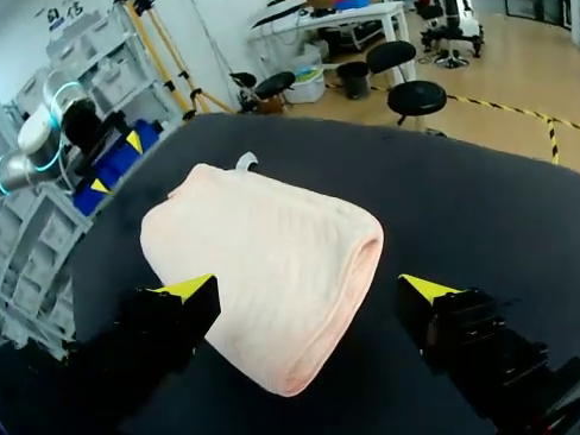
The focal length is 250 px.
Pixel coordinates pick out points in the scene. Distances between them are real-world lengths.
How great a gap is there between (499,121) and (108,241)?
2.002m

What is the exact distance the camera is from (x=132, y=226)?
1.634 ft

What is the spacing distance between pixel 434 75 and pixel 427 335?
239.0cm

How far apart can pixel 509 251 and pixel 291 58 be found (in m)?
2.780

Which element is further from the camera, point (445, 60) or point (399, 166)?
point (445, 60)

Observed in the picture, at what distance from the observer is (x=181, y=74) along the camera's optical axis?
5.658 ft

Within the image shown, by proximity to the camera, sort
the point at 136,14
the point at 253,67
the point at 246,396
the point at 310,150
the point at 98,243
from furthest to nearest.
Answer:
the point at 253,67
the point at 136,14
the point at 98,243
the point at 310,150
the point at 246,396

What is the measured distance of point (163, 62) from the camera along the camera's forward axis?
164.0cm

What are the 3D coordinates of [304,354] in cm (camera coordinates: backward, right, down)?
(-19.6, 1.1, 12.1)

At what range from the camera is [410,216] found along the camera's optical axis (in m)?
0.248

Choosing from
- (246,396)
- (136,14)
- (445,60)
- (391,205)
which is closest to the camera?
(246,396)

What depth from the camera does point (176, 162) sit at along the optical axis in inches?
23.49

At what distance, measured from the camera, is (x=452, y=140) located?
0.921ft

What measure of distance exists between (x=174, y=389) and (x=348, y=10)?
207.3cm

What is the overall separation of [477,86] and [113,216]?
237.3 cm

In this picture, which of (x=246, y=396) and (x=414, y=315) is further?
(x=246, y=396)

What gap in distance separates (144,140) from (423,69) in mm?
2449

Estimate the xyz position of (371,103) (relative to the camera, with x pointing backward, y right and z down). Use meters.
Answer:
(-1.674, 0.606, -0.850)

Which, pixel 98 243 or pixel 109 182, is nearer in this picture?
pixel 98 243

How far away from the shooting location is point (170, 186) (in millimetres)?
525

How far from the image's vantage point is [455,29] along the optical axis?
1.504 m

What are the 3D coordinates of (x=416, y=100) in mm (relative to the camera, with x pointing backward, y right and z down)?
(-973, 590, -543)

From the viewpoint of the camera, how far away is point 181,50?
175.6 cm
